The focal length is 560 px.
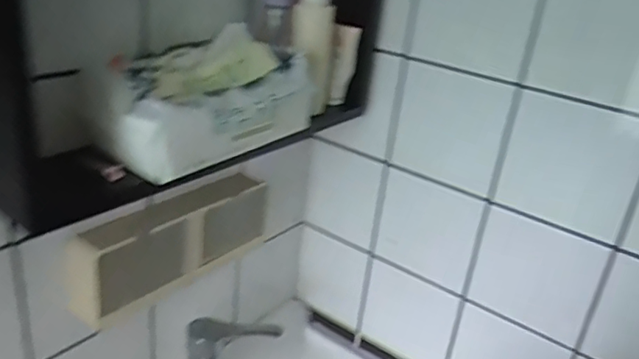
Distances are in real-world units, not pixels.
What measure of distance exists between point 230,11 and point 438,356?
0.56 meters

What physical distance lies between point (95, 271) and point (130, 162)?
0.13m

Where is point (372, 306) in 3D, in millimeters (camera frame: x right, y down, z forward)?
(81, 197, 871)

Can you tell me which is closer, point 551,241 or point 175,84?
point 175,84

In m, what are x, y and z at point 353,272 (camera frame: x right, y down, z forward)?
(0.053, 0.144, 0.873)

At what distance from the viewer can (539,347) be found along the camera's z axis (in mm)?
722

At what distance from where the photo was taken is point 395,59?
2.281ft

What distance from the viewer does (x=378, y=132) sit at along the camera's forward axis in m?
0.77

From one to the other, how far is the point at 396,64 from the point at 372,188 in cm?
19.1

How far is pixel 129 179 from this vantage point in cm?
48.3

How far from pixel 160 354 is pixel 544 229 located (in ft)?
1.71

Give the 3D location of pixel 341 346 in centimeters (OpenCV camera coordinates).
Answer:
(3.6, 27.1, 91.0)

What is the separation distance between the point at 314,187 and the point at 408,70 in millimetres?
260

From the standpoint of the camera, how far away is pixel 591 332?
0.67 meters

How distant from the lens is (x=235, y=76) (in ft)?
1.92

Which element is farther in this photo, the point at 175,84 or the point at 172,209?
the point at 172,209

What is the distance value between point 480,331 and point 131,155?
533 mm

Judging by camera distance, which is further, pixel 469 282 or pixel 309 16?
pixel 469 282

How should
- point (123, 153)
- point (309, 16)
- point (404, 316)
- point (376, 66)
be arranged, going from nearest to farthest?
point (123, 153) < point (309, 16) < point (376, 66) < point (404, 316)

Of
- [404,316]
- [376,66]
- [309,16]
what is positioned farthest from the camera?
[404,316]

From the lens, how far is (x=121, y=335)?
2.392 feet

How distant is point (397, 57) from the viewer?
69.3 cm

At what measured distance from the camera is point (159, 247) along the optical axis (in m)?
0.60
